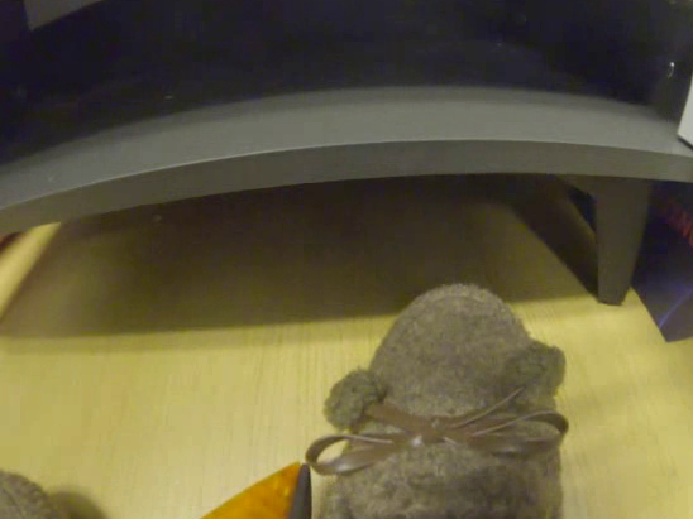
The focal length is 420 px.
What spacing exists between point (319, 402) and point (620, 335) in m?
0.177

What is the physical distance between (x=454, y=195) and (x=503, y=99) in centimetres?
16.2

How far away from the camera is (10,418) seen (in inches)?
6.41

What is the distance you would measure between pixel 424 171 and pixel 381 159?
0.047 ft

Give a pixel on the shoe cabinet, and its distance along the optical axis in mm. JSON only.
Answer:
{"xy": [295, 155], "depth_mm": 118}

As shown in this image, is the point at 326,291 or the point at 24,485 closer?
the point at 24,485

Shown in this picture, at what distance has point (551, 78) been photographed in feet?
0.622

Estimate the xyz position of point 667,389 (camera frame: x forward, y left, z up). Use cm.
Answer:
(16.2, -17.9, -7.5)

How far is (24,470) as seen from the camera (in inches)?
5.44

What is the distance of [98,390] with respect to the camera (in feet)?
0.597

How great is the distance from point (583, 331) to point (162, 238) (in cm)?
29.6

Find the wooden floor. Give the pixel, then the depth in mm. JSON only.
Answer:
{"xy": [167, 369], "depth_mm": 194}

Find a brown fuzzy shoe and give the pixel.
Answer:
(448, 395)

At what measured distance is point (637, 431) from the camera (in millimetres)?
147

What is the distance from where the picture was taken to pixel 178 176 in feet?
0.393

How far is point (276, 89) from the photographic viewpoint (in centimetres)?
18.0

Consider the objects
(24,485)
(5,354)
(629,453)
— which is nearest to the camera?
(24,485)

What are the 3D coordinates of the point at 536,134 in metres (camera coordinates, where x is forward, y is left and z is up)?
(0.119, -0.062, 0.049)

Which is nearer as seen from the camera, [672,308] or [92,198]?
[92,198]

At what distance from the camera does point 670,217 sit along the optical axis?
18.0 centimetres
